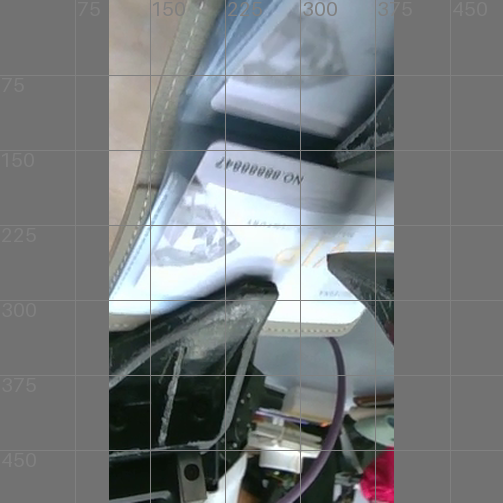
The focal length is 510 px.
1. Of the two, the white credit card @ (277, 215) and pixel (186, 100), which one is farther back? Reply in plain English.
The white credit card @ (277, 215) is further away.
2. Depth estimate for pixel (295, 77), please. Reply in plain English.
Around 11.0 centimetres.
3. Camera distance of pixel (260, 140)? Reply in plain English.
12.4 centimetres from the camera.
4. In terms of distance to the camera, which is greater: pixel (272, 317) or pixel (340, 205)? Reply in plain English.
Pixel (272, 317) is the farther one.
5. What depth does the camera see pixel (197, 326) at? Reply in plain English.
That's 15.7 centimetres.
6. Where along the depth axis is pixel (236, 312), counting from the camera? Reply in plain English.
Its depth is about 15.7 centimetres.
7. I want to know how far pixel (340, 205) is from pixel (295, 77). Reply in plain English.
Close to 4.3 centimetres.
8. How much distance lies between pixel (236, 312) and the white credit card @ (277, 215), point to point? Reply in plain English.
I get 3.6 centimetres.
